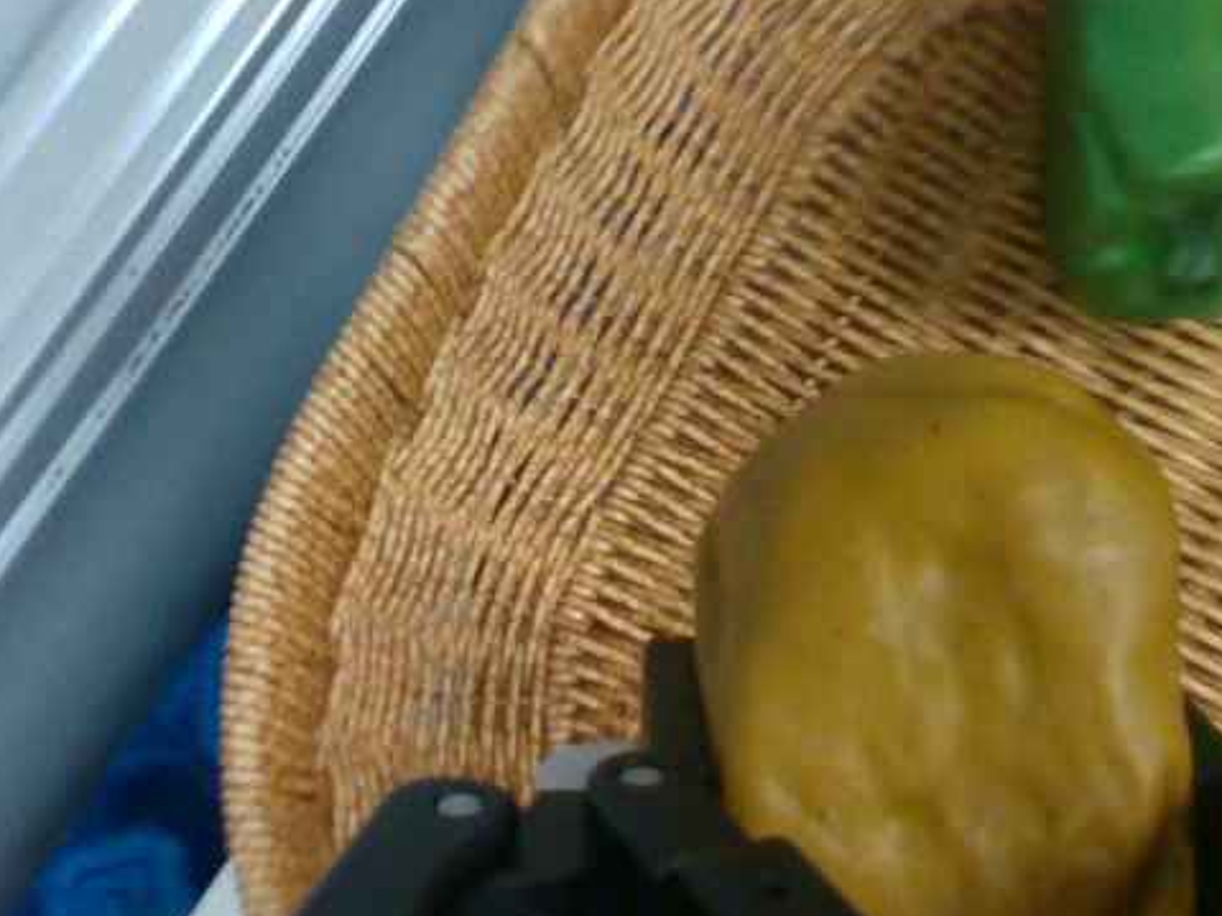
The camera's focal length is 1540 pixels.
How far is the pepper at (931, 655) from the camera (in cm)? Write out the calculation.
True size ≈ 4.5 cm
Edge pixels: (698, 661), (1177, 650)
Apparent size = √((1177 − 698)² + (661 − 650)²) = 479 px
Distance = focal length × true size ÷ apparent size = 1540 × 4.5 ÷ 479 = 14.5 cm
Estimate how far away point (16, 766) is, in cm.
59.5
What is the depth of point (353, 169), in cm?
54.3
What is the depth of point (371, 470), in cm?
29.1
